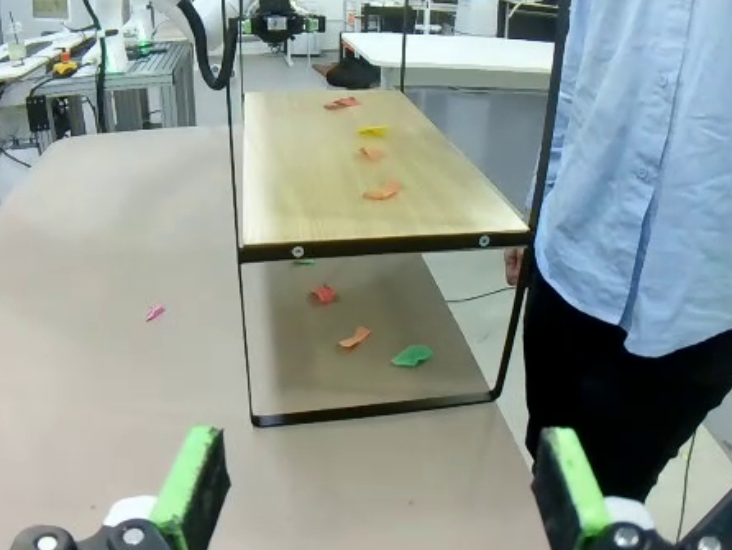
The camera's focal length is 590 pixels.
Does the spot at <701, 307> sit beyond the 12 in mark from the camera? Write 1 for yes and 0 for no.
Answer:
1
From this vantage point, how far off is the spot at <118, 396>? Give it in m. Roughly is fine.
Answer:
approx. 0.47 m
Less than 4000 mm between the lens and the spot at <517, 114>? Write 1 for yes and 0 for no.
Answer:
1
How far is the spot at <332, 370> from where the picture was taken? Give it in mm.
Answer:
approx. 515 mm
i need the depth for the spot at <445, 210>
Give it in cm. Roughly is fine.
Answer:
approx. 42 cm
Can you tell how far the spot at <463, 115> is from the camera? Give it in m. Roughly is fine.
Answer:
approx. 2.77 m
